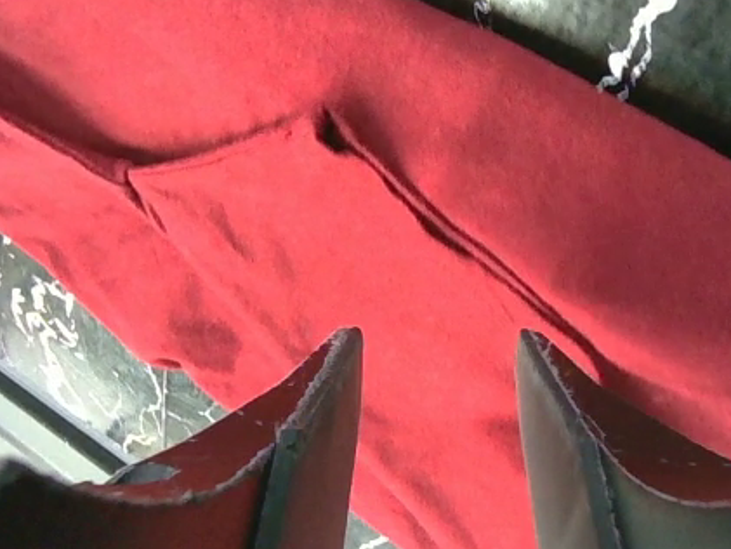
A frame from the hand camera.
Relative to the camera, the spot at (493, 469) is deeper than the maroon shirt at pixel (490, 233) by 0.050 meters.
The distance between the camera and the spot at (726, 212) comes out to 0.129 meters.
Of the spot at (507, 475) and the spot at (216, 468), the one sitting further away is the spot at (507, 475).
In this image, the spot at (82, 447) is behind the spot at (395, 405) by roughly 0.235 meters.
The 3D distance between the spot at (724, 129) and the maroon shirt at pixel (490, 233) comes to 0.056 meters.
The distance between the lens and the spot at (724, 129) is 0.138 meters.
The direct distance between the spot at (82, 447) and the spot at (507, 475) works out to 0.337 meters.
